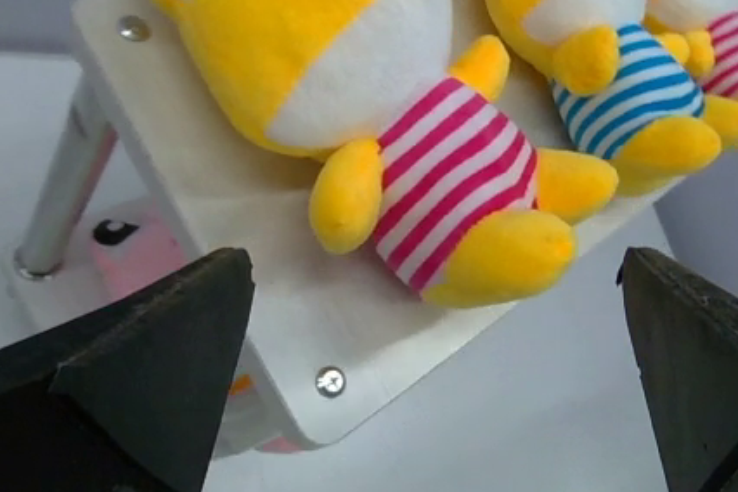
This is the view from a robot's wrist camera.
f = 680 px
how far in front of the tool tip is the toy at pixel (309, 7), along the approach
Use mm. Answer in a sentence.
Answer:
The forward offset of the toy at pixel (309, 7) from the gripper's fingertips along the gripper's axis is 111 millimeters.
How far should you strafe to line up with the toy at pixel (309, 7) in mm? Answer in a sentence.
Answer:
The side offset from the fingertips to the toy at pixel (309, 7) works out to 46 millimeters left.
